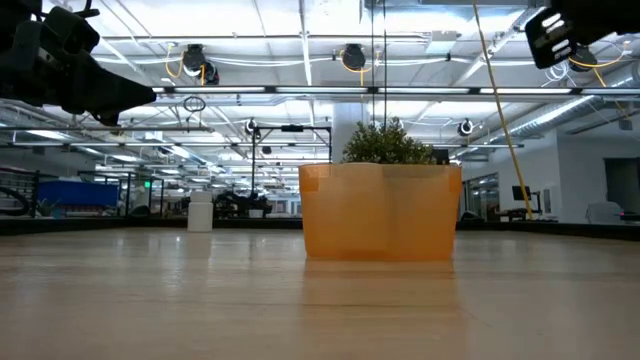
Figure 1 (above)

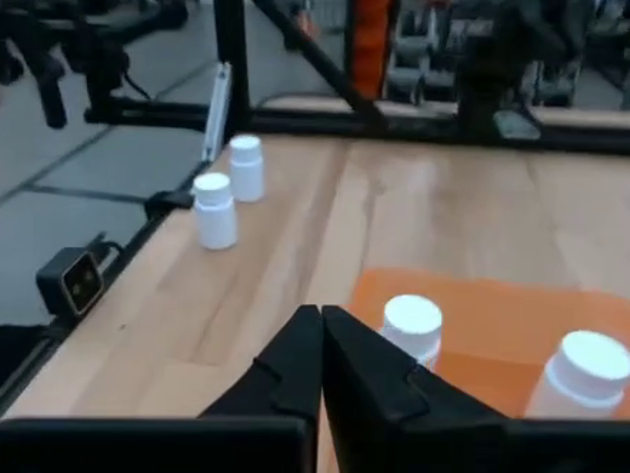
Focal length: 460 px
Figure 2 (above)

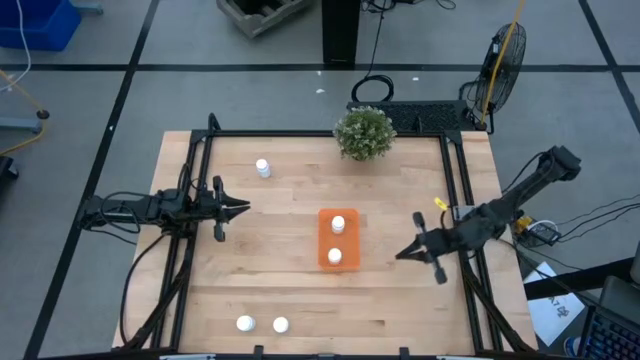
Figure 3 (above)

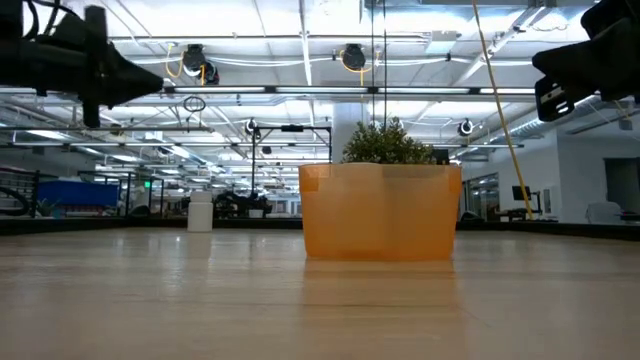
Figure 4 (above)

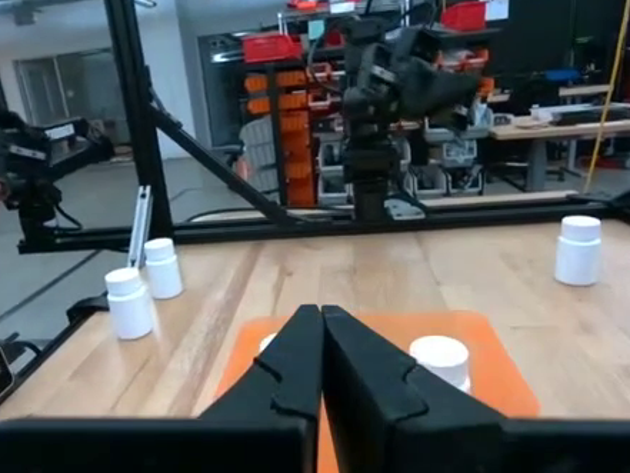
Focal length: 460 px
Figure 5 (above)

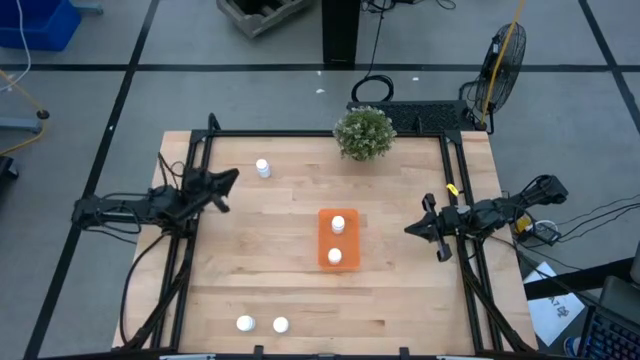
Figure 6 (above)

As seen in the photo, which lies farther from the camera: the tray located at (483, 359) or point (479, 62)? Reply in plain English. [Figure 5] Point (479, 62) is the farther one.
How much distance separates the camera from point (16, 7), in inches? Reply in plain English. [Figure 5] Roughly 165.7 inches from the viewpoint.
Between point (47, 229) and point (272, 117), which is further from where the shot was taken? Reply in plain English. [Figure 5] Probably point (272, 117).
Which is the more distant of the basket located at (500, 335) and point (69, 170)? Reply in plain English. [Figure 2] Point (69, 170) is the more distant one.
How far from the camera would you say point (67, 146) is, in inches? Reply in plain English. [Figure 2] 104.1 inches or so.
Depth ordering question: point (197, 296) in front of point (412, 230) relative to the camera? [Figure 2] yes
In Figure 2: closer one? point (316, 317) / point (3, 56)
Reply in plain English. That's point (316, 317).
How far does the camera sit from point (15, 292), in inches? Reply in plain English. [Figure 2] I'd say 61.8 inches.
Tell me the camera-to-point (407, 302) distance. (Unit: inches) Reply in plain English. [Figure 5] Roughly 20.8 inches.
